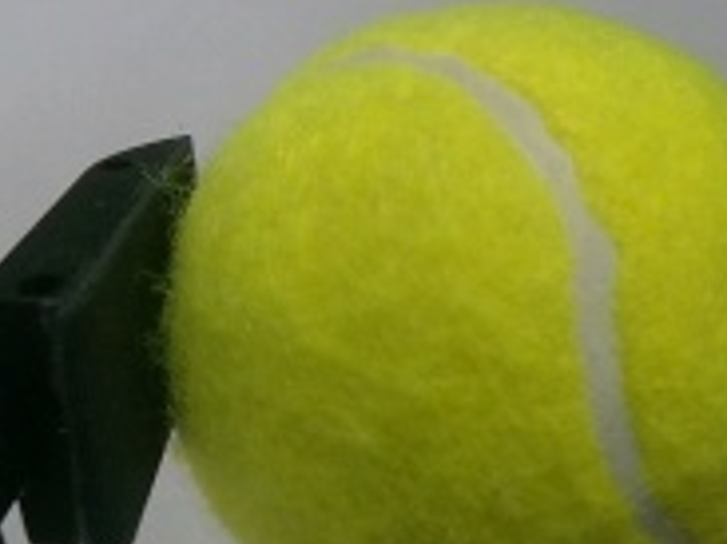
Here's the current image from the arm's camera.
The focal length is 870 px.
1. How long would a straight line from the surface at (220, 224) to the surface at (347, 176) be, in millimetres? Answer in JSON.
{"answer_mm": 15}
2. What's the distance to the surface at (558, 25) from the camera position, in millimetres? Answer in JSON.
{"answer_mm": 83}
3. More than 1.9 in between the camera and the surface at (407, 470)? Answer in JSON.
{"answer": true}
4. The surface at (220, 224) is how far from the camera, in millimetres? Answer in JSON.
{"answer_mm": 85}
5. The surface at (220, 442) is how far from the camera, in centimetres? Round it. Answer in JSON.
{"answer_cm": 8}
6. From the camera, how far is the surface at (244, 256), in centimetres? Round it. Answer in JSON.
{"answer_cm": 8}
